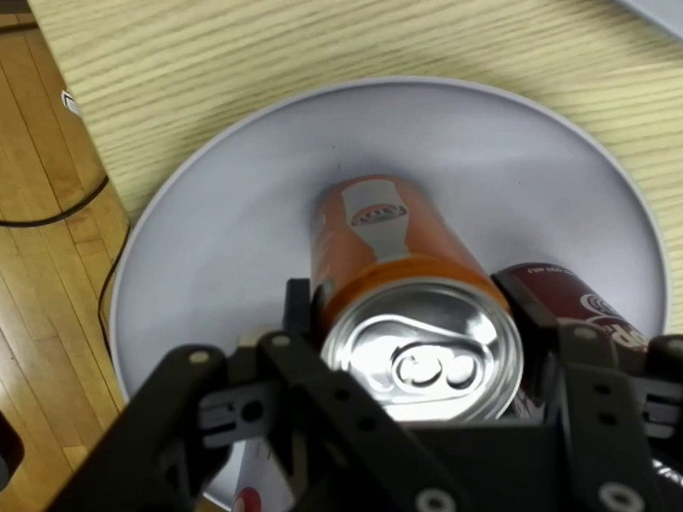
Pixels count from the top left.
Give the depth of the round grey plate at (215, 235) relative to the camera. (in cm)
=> Somewhere near 22.5 cm.
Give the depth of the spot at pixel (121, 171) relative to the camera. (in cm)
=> Somewhere near 21.8 cm.
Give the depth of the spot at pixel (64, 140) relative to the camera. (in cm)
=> Somewhere near 97.3 cm.
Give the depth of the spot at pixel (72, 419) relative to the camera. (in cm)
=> Somewhere near 131.3 cm.
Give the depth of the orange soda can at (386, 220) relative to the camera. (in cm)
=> Somewhere near 16.7 cm.
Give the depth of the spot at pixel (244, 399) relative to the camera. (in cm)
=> Somewhere near 11.6 cm.
